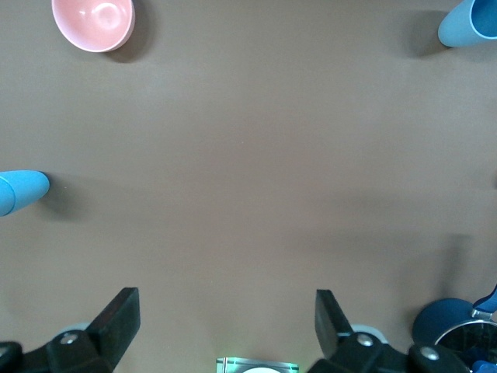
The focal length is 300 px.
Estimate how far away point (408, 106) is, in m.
0.56
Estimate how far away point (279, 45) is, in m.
0.55
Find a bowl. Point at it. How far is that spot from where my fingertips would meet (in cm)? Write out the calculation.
Where the fingertips would meet: at (230, 297), depth ≈ 16.4 cm
Bowl: at (95, 25), depth ≈ 54.2 cm
Forward = object depth − fingertip depth = 54.2 − 16.4 = 37.8 cm
Right of the fingertips ≈ -27.1 cm
Down from the fingertips ≈ -35.6 cm
Straight-line distance = √(forward² + right² + down²) = √(37.8² + (-27.1)² + (-35.6)²) = 58.6 cm
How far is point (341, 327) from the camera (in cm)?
11.5
